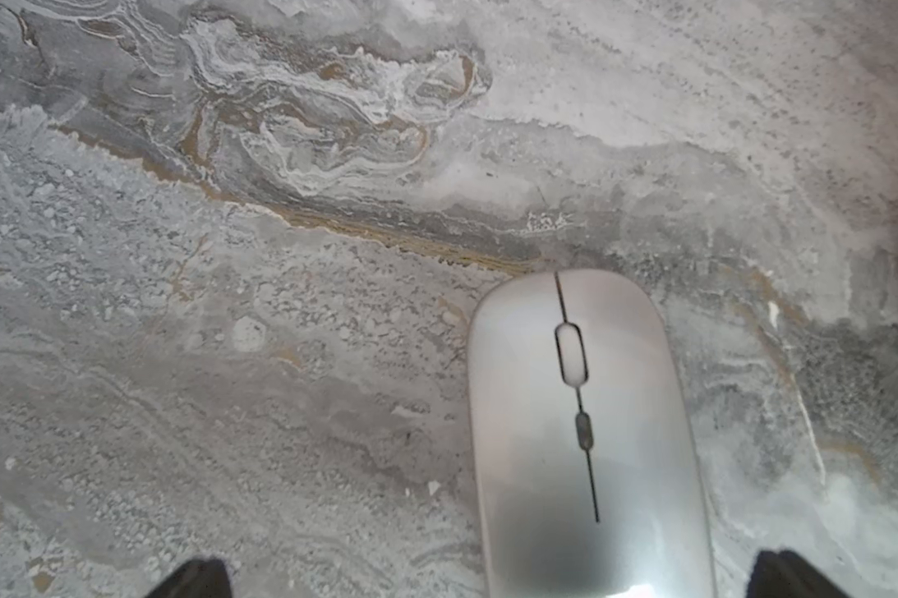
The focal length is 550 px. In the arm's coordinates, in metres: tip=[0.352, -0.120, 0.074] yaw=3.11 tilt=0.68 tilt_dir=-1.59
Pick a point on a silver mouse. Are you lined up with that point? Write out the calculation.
Silver mouse: pixel (590, 489)
Where the gripper would land if it went straight down: (492, 520)
Error right in the image ≈ 0.023 m
Error up in the image ≈ 0.007 m
Image right, in the arm's axes = (cos(yaw), sin(yaw)) = (cos(3.11), sin(3.11)) = (-1.000, 0.032)
Image up, in the arm's axes = (-sin(yaw), cos(yaw)) = (-0.032, -1.000)
Move = error right · image right + error up · image up = 0.023 · (-1.000, 0.032) + 0.007 · (-0.032, -1.000) = (-0.023, -0.006) m
Target = tip + move = (0.352, -0.120) + (-0.023, -0.006) = (0.329, -0.126) m
Length of the move = √((-0.023)² + (-0.006)²) = 0.024 m
Lined up (within 0.02 m)? 0.024 ≥ 0.02, so no
